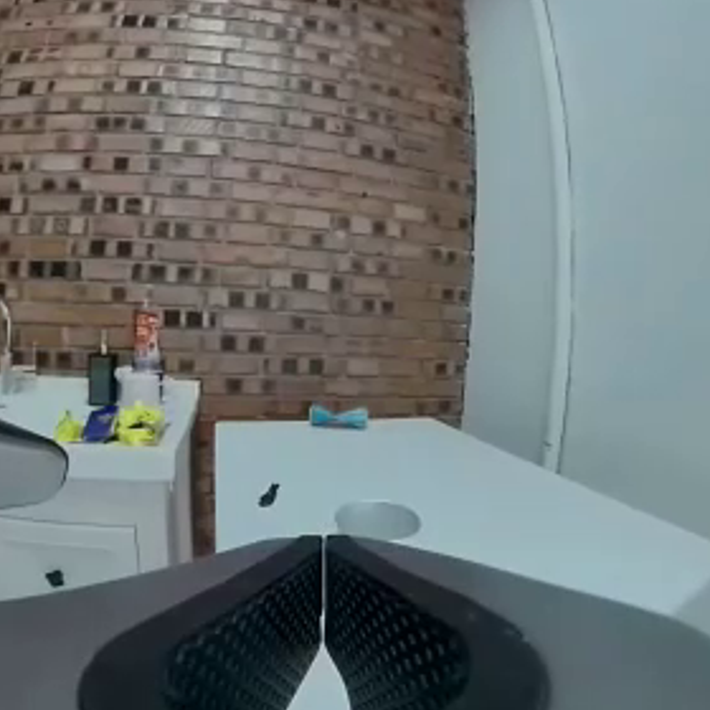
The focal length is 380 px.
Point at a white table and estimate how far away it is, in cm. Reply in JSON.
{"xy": [584, 518], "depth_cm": 45.7}
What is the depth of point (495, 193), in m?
1.092
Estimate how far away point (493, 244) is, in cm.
111.3
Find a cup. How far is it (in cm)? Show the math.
Pixel: (379, 518)
Endpoints: (335, 521), (419, 521)
Apparent span = 419 - 335 = 84 px
Physical span ≈ 7.4 cm
Depth = focal length · physical span / apparent span = 380 · 7.4 / 84 = 33.5 cm
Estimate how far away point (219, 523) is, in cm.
43.9
